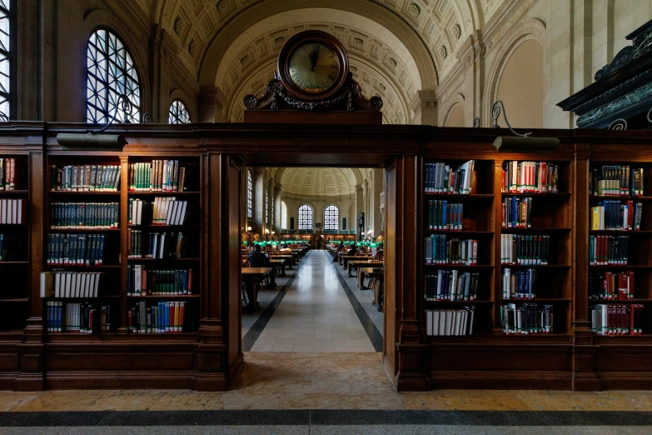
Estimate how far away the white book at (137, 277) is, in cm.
412.1
